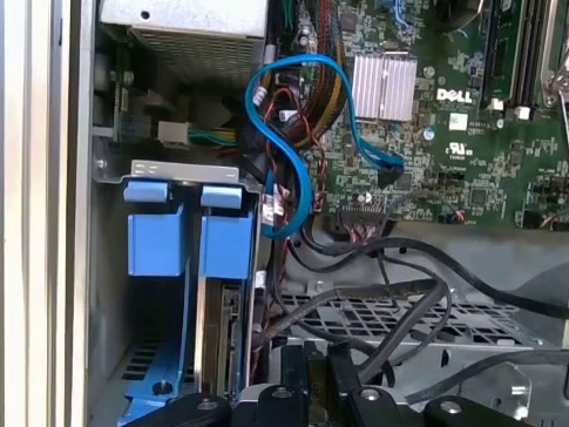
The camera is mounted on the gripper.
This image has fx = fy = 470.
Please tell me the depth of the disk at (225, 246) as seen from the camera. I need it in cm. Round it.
19 cm
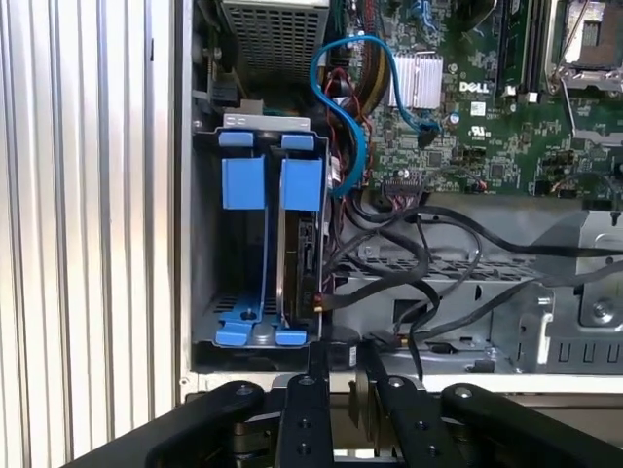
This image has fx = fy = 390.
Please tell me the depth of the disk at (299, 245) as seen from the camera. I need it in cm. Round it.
21 cm
